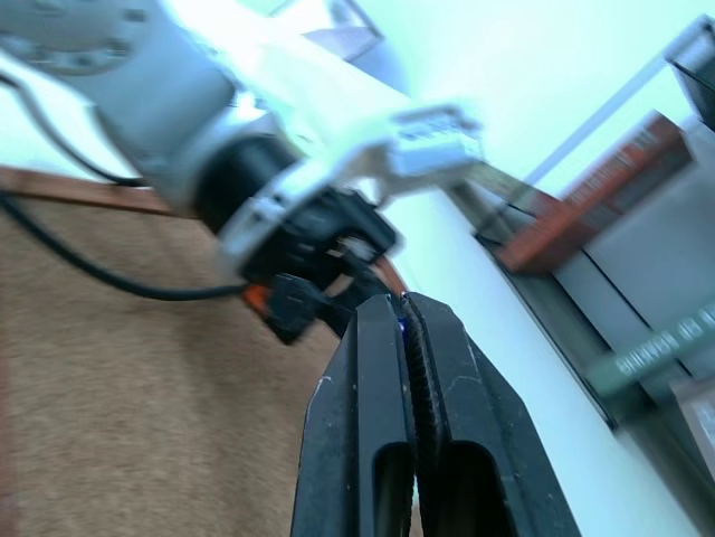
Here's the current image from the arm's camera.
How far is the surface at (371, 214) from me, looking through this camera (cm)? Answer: approximately 17.3 centimeters
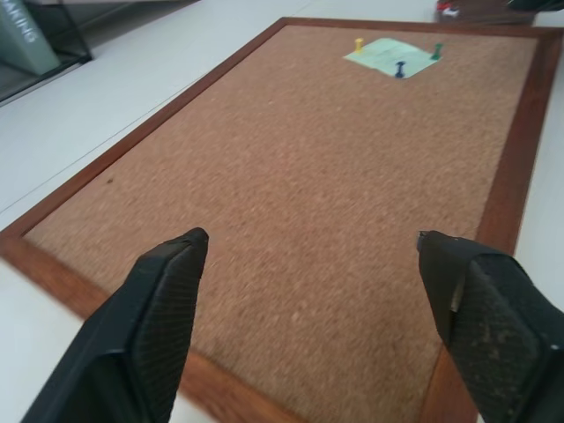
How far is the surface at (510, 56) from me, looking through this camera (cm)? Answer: approximately 28.7 centimeters
